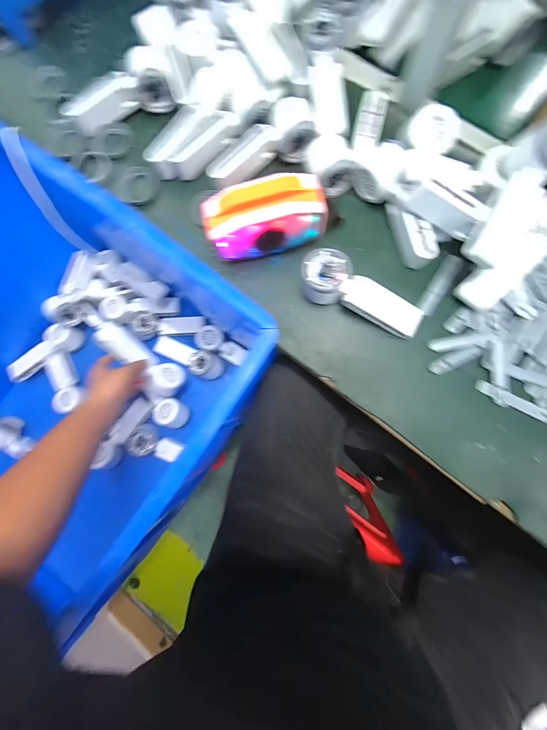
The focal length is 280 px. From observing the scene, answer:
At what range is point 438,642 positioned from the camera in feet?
1.25

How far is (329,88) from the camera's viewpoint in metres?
0.41

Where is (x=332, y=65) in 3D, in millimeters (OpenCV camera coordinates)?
(87, -438, 412)

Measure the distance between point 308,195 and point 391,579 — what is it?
0.58m

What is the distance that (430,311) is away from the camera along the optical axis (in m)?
0.39

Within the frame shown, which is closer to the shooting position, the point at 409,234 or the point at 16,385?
the point at 409,234

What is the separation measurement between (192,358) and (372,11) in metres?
0.62

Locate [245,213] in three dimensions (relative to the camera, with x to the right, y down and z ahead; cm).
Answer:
(-3.4, -18.8, 35.2)

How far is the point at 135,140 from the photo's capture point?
0.45 m

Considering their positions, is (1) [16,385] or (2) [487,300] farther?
(1) [16,385]

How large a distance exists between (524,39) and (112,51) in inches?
26.41

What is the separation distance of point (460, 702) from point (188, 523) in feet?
2.94

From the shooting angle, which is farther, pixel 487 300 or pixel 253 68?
pixel 253 68

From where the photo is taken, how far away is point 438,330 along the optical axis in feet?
1.30

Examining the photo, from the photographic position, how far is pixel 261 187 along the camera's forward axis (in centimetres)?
34.6

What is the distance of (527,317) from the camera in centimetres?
37.3

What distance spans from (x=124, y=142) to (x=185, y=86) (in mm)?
126

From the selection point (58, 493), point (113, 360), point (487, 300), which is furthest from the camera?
point (113, 360)

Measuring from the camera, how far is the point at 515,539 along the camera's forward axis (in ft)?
1.58

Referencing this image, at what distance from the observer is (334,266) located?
0.36m

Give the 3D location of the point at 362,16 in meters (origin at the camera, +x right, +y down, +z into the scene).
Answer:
(0.128, -0.498, 0.404)

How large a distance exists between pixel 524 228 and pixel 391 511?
3.175 ft

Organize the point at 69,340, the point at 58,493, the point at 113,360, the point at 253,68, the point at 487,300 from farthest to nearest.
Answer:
the point at 69,340 → the point at 113,360 → the point at 253,68 → the point at 487,300 → the point at 58,493
